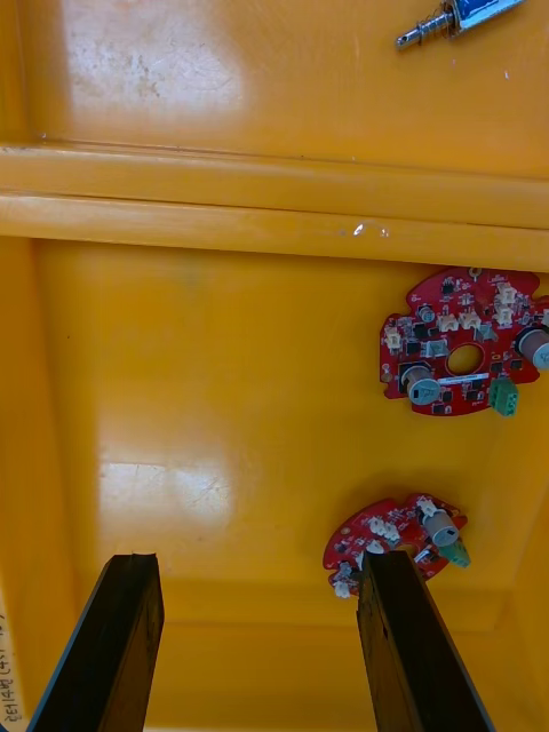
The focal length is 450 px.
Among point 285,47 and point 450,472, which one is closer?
point 285,47

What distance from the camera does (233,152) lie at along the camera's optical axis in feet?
0.685

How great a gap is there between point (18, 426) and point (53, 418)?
32 millimetres

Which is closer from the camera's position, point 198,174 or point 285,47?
point 198,174

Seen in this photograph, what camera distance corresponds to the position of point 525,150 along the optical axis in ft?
0.687

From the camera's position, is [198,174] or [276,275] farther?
[276,275]

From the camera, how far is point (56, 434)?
0.262m

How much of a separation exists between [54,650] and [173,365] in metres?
0.204

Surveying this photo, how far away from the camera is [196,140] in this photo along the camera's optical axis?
0.679ft

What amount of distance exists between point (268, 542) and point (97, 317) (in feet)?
0.582

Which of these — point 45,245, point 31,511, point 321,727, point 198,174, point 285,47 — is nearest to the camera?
point 198,174

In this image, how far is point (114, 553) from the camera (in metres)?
0.295

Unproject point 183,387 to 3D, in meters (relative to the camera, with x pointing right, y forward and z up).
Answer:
(-0.045, 0.251, -0.018)

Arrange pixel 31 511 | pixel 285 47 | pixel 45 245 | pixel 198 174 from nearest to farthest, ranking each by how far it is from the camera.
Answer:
pixel 198 174, pixel 285 47, pixel 45 245, pixel 31 511

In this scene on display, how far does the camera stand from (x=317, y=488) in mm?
277

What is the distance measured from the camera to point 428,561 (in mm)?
291

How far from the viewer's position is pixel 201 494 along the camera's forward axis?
0.278m

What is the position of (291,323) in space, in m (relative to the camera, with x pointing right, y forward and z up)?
(0.014, 0.237, 0.017)

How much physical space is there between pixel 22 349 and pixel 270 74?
174mm

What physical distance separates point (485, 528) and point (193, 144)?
0.288m

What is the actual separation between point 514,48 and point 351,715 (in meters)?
0.373

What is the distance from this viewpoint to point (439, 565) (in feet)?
0.966

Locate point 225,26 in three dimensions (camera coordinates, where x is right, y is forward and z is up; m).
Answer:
(-0.016, 0.191, 0.141)
